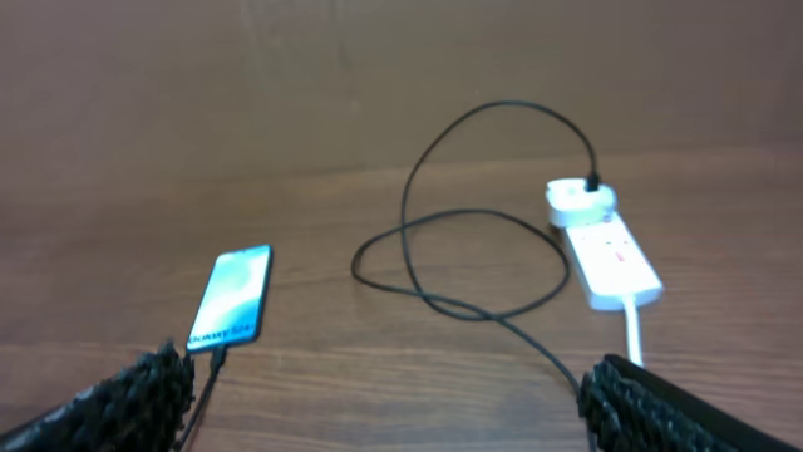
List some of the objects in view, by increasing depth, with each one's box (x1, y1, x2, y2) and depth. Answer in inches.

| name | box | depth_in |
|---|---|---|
| white charger plug | [546, 178, 662, 365] | 15.4 |
| white power strip | [563, 212, 662, 310] | 15.8 |
| black cable | [173, 345, 227, 451] | 15.9 |
| black cable | [351, 100, 600, 396] | 16.5 |
| smartphone | [187, 245, 272, 353] | 17.9 |

